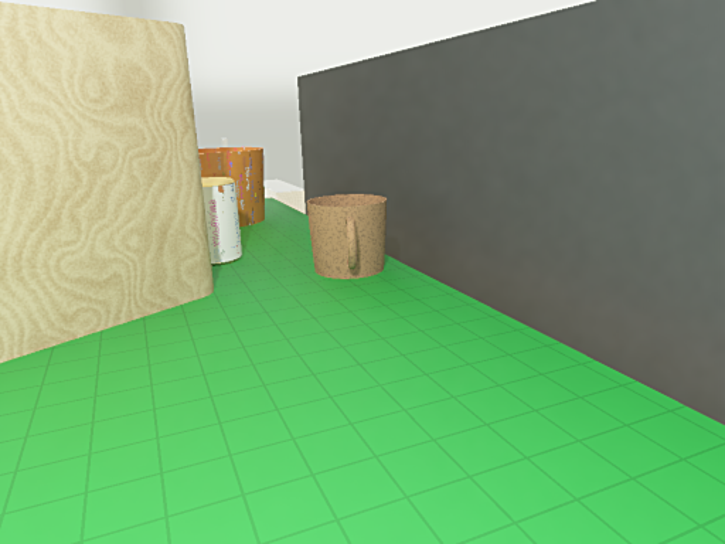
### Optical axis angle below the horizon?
around 16 degrees

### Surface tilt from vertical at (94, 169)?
around 0 degrees

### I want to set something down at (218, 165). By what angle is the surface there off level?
around 87 degrees

